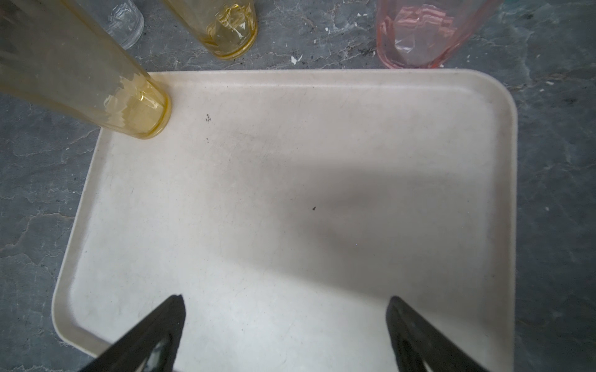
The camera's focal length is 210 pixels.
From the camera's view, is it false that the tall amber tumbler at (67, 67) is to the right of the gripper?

yes

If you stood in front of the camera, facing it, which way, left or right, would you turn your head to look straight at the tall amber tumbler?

right

